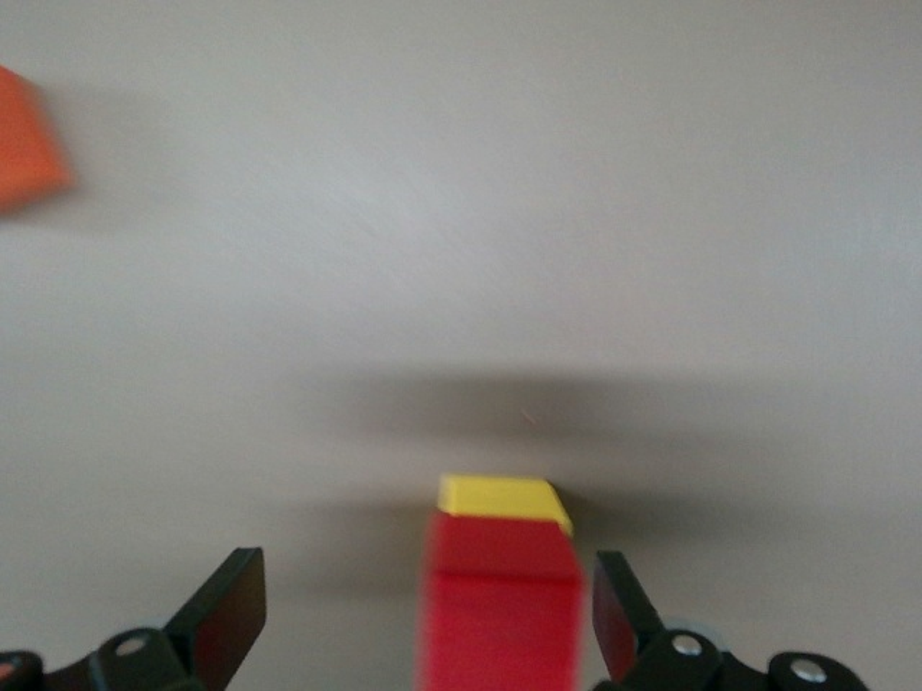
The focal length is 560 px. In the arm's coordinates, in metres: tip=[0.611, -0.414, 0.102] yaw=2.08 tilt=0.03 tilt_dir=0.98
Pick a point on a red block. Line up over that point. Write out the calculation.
Red block: at (504, 579)
Spot straight below the gripper: (441, 457)
Gap right in the picture ≈ 0.023 m
Gap up in the picture ≈ -0.010 m
Picture right, in the arm's axes = (cos(yaw), sin(yaw)) = (cos(2.08), sin(2.08)) = (-0.487, 0.873)
Picture up, in the arm's axes = (-sin(yaw), cos(yaw)) = (-0.873, -0.487)
Move = gap right × picture right + gap up × picture up = 0.023 × (-0.487, 0.873) + (-0.010) × (-0.873, -0.487) = (-0.002, 0.025) m
Target = tip + move = (0.611, -0.414) + (-0.002, 0.025) = (0.609, -0.389) m
Length of the move = √((-0.002)² + 0.025²) = 0.025 m
Lined up before the move (within 0.02 m)? 0.025 ≥ 0.02, so no
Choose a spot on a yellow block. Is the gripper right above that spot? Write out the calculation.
Yellow block: at (466, 495)
Spot straight below the gripper: (441, 457)
Gap right in the picture ≈ 0.012 m
Gap up in the picture ≈ -0.010 m
Picture right, in the arm's axes = (cos(yaw), sin(yaw)) = (cos(2.08), sin(2.08)) = (-0.487, 0.873)
Picture up, in the arm's axes = (-sin(yaw), cos(yaw)) = (-0.873, -0.487)
Move = gap right × picture right + gap up × picture up = 0.012 × (-0.487, 0.873) + (-0.010) × (-0.873, -0.487) = (0.003, 0.015) m
Target = tip + move = (0.611, -0.414) + (0.003, 0.015) = (0.614, -0.399) m
Length of the move = √(0.003² + 0.015²) = 0.015 m
Lined up (within 0.02 m)? 0.015 < 0.02, so yes
